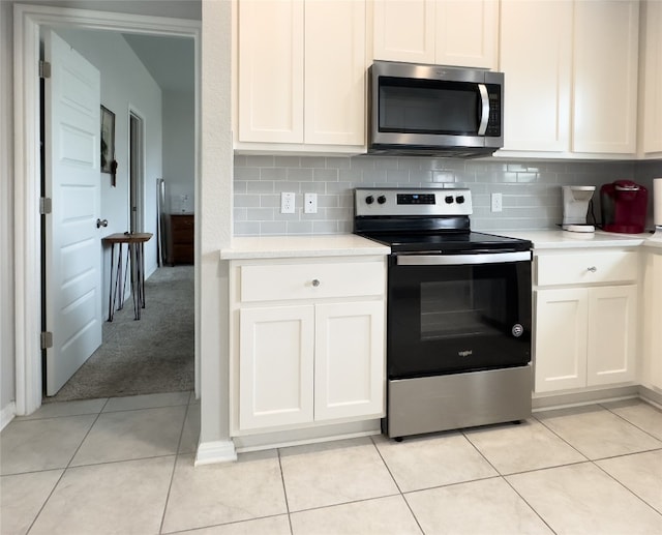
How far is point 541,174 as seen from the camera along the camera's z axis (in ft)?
9.69

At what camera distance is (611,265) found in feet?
7.92

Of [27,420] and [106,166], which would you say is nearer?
[27,420]

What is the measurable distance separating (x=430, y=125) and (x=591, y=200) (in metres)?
1.39

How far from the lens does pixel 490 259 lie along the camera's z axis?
7.04 feet

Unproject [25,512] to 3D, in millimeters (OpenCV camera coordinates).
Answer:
(-1054, 845, 1631)

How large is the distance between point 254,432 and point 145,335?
215 centimetres

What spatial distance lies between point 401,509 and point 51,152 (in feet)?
7.91

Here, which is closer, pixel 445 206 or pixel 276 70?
pixel 276 70

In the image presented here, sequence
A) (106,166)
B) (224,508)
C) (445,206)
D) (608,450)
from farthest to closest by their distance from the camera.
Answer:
1. (106,166)
2. (445,206)
3. (608,450)
4. (224,508)

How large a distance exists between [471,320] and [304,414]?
2.87ft

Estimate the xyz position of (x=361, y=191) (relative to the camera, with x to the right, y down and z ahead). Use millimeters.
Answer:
(165, -409, 2562)

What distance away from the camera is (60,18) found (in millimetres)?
2361

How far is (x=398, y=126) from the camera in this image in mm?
2293

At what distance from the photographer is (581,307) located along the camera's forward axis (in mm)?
2381

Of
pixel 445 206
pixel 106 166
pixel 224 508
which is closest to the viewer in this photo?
pixel 224 508

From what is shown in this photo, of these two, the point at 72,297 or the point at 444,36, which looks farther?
the point at 72,297

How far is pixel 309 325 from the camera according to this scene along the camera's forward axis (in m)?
2.00

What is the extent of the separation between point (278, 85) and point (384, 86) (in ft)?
1.63

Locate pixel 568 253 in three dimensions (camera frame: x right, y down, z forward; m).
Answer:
(1.17, -0.07, 2.32)

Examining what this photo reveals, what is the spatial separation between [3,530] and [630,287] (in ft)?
9.49

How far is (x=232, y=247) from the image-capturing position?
1989 mm

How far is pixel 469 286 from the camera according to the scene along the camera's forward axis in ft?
7.16
